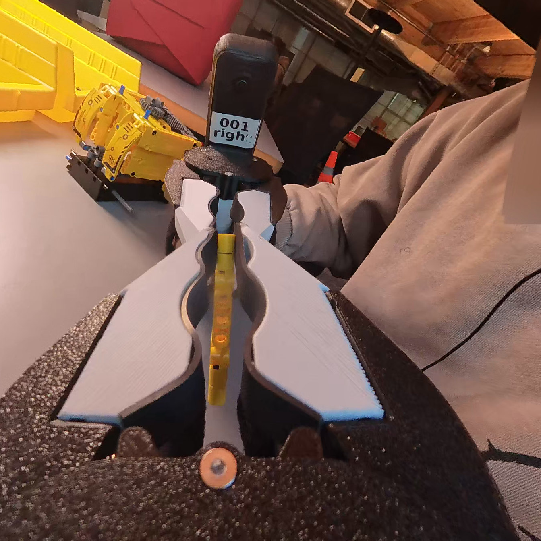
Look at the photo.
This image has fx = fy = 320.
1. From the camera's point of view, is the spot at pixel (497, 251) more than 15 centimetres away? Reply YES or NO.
YES
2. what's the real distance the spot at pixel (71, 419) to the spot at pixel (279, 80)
roughly 377 centimetres
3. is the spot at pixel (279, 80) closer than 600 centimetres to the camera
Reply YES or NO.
YES
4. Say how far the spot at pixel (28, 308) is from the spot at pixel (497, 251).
roughly 32 centimetres
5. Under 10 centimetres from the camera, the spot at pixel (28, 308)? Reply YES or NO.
NO
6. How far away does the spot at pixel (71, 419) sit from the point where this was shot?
roughly 6 centimetres
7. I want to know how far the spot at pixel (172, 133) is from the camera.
roughly 33 centimetres
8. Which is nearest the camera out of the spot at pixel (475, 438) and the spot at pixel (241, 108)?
the spot at pixel (475, 438)
